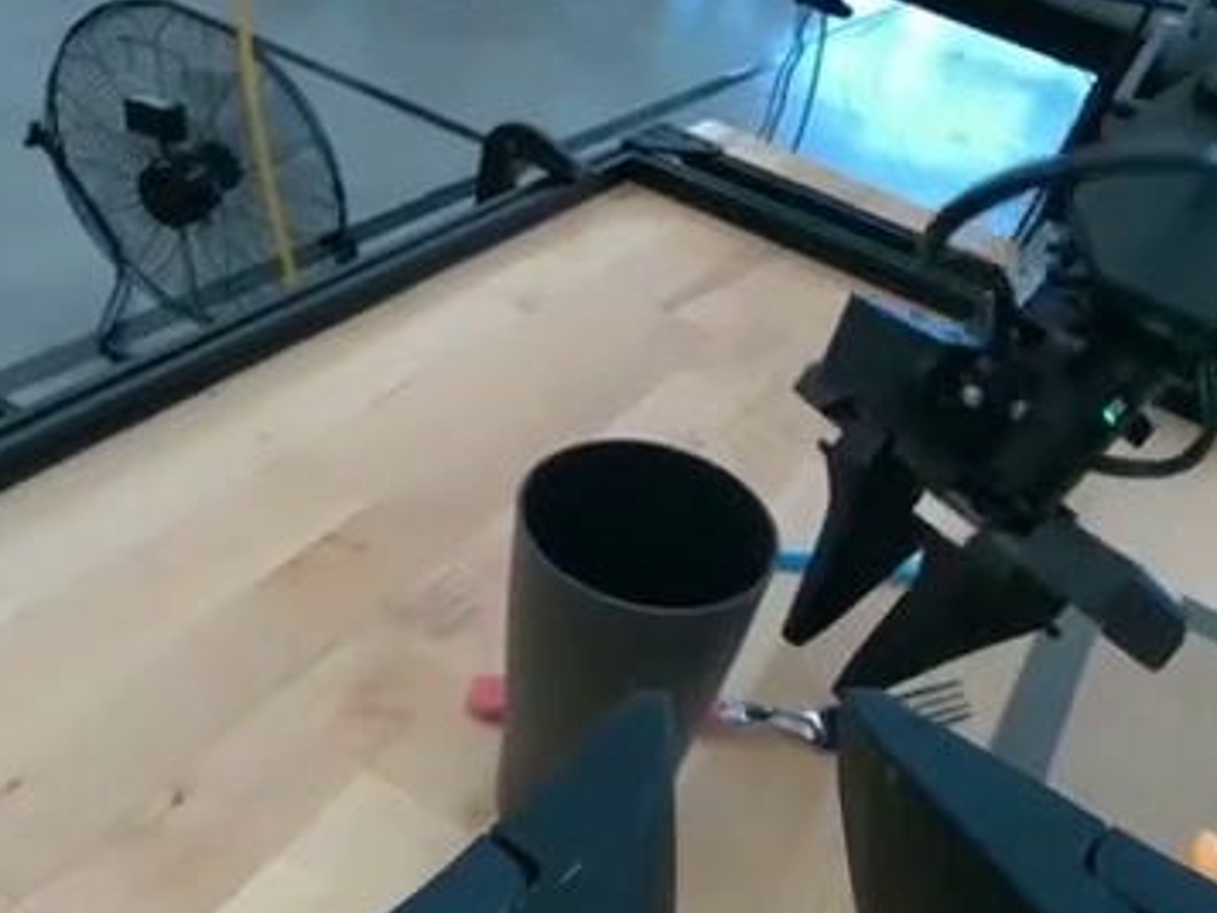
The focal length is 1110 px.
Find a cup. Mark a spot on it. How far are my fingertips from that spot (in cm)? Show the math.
Where the fingertips would meet: pixel (747, 728), depth ~ 11.0 cm
Cup: pixel (647, 538), depth ~ 34.9 cm
Ahead = object depth - fingertip depth = 34.9 - 11.0 = 23.9 cm
Right of the fingertips ~ -0.9 cm
Down from the fingertips ~ -1.8 cm
Distance = sqrt(ahead**2 + right**2 + down**2) = sqrt(23.9**2 + (-0.9)**2 + (-1.8)**2) = 24.0 cm
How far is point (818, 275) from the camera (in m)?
0.771
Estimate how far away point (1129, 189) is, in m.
0.311
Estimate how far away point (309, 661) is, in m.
0.423
